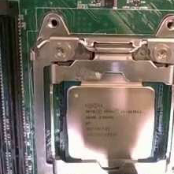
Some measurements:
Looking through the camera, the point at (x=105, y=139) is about 15.4 cm away.
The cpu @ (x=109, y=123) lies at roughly 15.1 cm from the camera.
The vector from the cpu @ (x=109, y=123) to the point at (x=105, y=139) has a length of 0.9 cm.
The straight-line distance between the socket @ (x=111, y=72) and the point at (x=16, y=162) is 7.1 cm.
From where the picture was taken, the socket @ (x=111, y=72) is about 14.5 cm away.
